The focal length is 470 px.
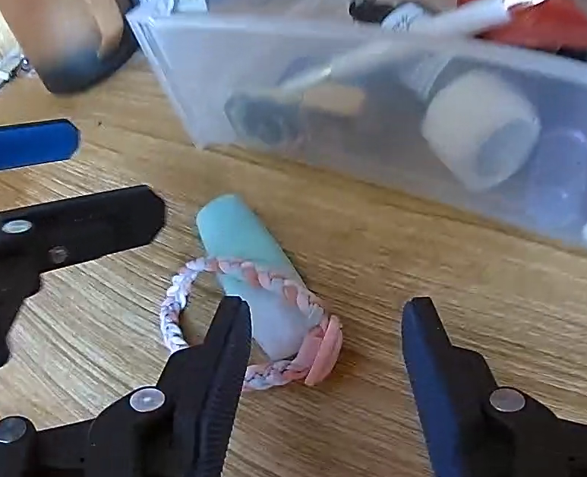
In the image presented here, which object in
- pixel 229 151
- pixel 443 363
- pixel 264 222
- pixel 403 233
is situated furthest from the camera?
pixel 229 151

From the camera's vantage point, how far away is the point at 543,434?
0.07 metres

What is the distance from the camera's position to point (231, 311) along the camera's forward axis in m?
0.11

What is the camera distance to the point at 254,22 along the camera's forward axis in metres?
0.14

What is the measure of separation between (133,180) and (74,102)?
12.4cm

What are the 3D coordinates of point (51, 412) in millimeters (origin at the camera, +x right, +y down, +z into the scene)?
(-97, 71, 160)

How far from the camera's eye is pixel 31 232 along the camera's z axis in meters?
0.10

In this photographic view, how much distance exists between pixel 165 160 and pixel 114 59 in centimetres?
12.3

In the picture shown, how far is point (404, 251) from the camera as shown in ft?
0.54

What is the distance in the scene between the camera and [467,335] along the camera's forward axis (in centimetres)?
14.0

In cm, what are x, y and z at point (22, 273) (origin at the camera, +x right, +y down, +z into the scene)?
(-6.5, 1.0, 9.9)

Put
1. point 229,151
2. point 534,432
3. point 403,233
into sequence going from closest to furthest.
1. point 534,432
2. point 403,233
3. point 229,151

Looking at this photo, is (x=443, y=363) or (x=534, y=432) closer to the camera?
(x=534, y=432)

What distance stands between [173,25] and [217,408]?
137 mm

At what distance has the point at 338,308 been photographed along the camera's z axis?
0.16 meters

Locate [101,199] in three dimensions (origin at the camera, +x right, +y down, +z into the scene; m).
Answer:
(-0.055, -0.010, 0.125)

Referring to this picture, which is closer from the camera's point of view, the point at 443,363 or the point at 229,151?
the point at 443,363

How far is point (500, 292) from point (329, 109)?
0.283ft

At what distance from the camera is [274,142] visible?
19.8 cm

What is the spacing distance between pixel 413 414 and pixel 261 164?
0.419 feet

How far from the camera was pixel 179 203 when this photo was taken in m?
0.21

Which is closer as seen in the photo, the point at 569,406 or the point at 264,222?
the point at 569,406

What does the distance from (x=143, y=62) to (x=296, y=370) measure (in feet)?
0.84
